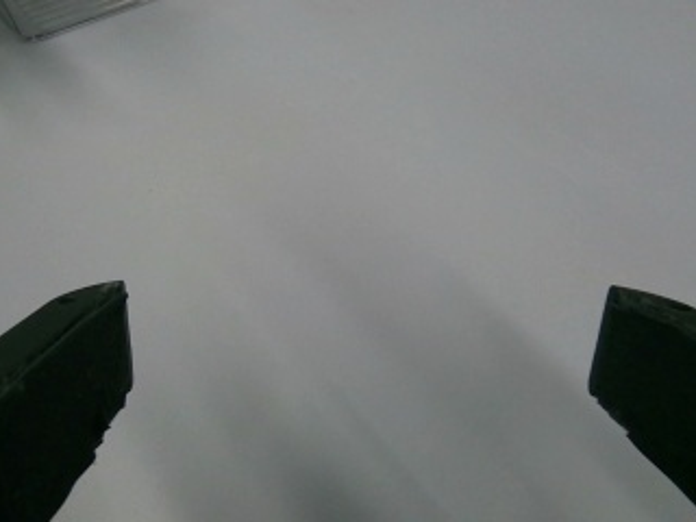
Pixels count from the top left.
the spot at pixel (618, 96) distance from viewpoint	0.263 m
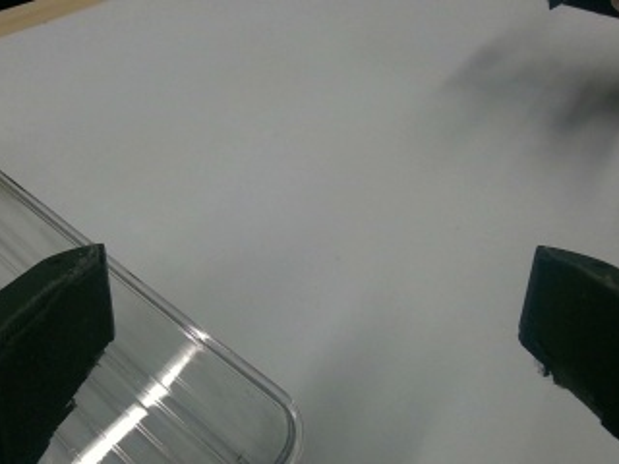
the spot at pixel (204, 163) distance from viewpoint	0.248 m
